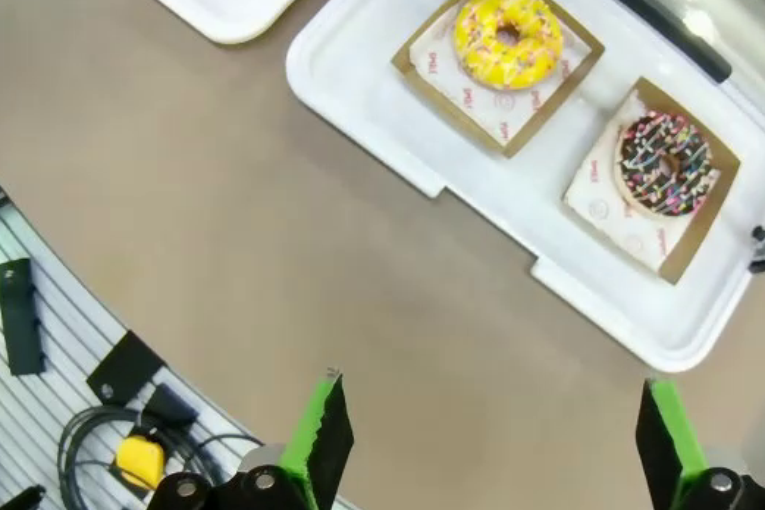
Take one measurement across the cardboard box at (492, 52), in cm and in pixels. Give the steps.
Actual size ~ 13.6 cm
Endpoints: (440, 5), (556, 109)
Apparent size = sqrt((556 - 440)**2 + (109 - 5)**2) = 156 px
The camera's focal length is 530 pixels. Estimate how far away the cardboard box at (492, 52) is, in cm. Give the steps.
Distance = focal length * actual size / apparent size = 530 * 13.6 / 156 = 46.2 cm
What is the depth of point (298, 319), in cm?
43.0
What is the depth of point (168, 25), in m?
0.425
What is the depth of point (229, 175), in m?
0.428
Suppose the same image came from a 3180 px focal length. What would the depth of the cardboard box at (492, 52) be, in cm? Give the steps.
Distance = focal length * actual size / apparent size = 3180 * 13.6 / 156 = 277.2 cm
